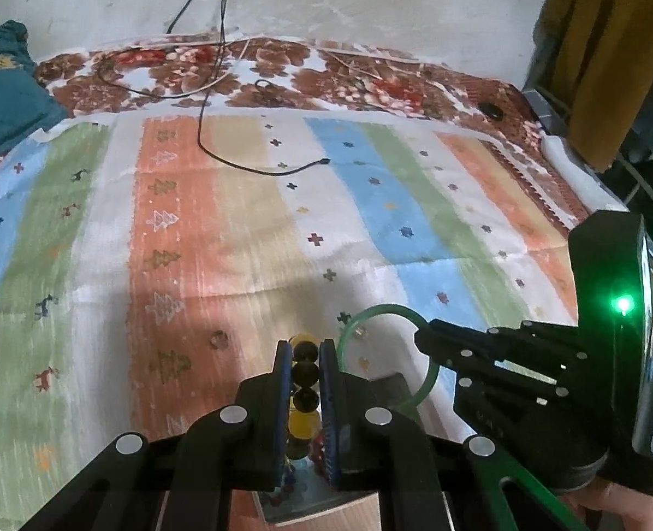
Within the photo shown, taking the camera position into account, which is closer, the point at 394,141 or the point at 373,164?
the point at 373,164

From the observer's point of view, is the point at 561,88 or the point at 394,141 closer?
the point at 394,141

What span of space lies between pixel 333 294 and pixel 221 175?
0.246 metres

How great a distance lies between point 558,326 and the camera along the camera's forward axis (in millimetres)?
180

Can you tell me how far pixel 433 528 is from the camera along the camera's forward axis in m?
0.042

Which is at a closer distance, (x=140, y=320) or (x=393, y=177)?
(x=140, y=320)

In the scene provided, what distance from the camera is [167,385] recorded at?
265 mm

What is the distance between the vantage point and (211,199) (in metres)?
0.434

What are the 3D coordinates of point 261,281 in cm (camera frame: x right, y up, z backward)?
(-7.2, -1.7, -37.2)

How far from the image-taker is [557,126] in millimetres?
965

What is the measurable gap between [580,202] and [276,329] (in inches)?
39.31

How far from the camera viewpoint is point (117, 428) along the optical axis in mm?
224

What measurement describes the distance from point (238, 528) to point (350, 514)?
9.6 centimetres

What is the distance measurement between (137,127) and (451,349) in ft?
1.957

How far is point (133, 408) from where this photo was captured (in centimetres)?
24.1

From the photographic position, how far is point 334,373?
0.099m

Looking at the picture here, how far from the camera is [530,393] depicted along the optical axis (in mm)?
128

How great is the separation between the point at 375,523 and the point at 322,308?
0.765 feet

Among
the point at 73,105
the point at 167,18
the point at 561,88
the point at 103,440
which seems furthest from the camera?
the point at 561,88

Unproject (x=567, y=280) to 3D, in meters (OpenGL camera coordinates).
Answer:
(0.479, -0.027, -0.542)

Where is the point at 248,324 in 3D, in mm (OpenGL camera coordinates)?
(-80, -60, -336)

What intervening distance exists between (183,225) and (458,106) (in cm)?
88.9

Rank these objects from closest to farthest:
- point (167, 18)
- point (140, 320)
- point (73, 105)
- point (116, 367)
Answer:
point (116, 367), point (140, 320), point (73, 105), point (167, 18)
